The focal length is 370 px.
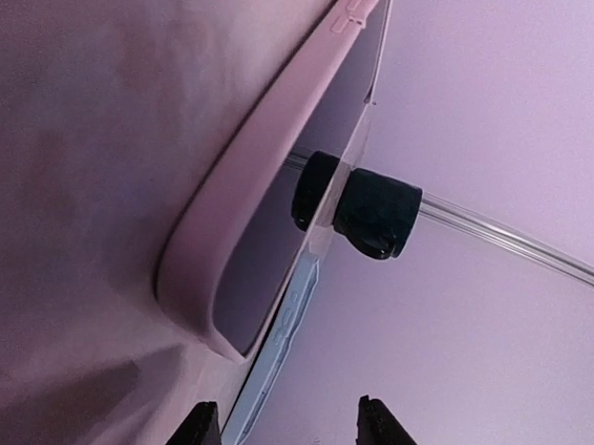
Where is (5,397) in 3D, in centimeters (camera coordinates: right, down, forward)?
(-3.7, 2.2, 3.3)

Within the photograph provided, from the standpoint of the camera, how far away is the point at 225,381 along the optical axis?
163 mm

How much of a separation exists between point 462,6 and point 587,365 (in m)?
0.66

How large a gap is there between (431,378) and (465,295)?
0.16 m

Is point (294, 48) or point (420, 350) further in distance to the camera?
point (420, 350)

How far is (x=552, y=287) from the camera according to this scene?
59.1 centimetres

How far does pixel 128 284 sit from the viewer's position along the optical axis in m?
0.06

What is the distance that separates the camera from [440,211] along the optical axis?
63.8 centimetres

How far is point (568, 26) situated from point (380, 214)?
0.29m

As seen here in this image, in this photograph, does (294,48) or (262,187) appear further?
(294,48)

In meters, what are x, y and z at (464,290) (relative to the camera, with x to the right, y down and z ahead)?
(0.293, 0.116, 0.597)

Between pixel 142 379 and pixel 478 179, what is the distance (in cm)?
57.3

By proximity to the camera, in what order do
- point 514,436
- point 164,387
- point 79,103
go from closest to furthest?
point 79,103
point 164,387
point 514,436

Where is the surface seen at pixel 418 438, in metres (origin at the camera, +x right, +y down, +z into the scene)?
(0.195, 0.339, 0.497)

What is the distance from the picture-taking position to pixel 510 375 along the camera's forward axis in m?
0.53

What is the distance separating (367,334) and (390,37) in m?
0.43

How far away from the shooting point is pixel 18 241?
0.03m

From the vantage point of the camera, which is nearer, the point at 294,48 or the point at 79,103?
the point at 79,103

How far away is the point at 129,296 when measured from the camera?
59mm

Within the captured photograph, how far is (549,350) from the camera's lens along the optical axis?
543mm

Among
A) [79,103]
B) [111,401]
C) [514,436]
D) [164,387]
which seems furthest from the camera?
[514,436]

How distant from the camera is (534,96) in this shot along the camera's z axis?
0.35m
